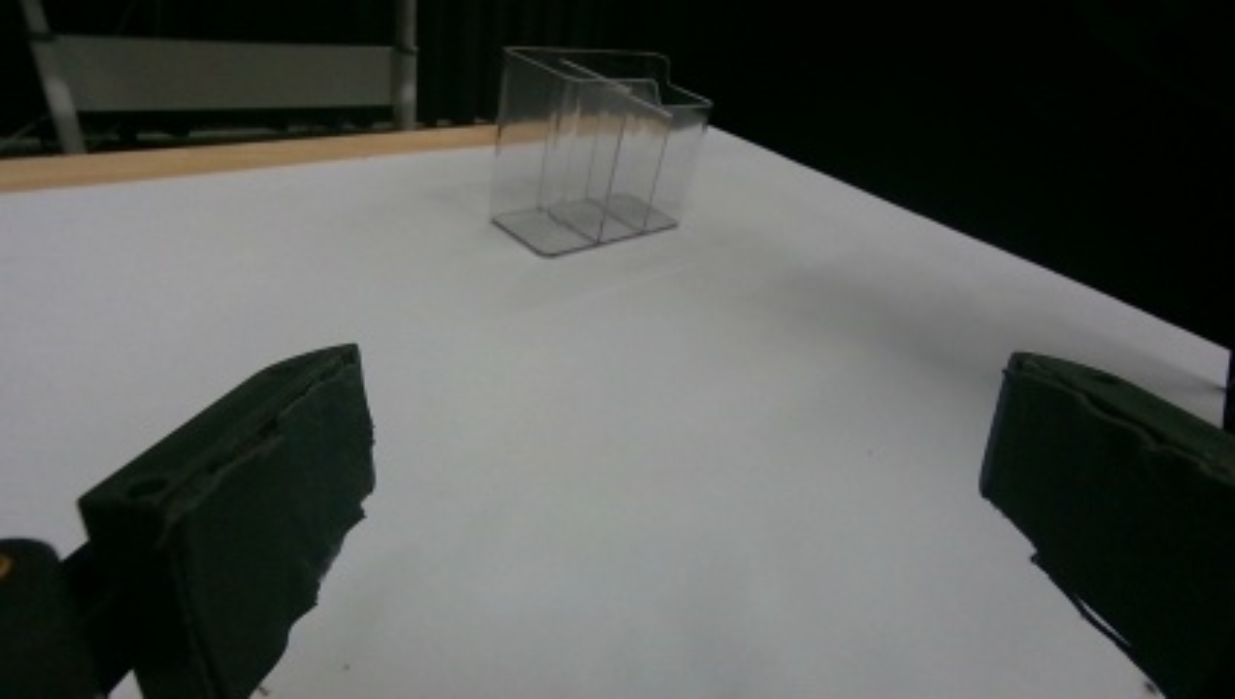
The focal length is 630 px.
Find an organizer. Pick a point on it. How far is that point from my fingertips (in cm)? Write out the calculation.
Where the fingertips would meet: at (671, 392), depth ≈ 11.4 cm
Organizer: at (601, 129), depth ≈ 34.4 cm
Ahead = object depth - fingertip depth = 34.4 - 11.4 = 23.0 cm
Right of the fingertips ≈ -1.8 cm
Down from the fingertips ≈ -12.8 cm
Distance = √(ahead² + right² + down²) = √(23.0² + (-1.8)² + (-12.8)²) = 26.4 cm
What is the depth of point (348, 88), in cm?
166.9
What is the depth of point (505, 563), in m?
0.197
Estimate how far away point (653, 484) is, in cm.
23.8
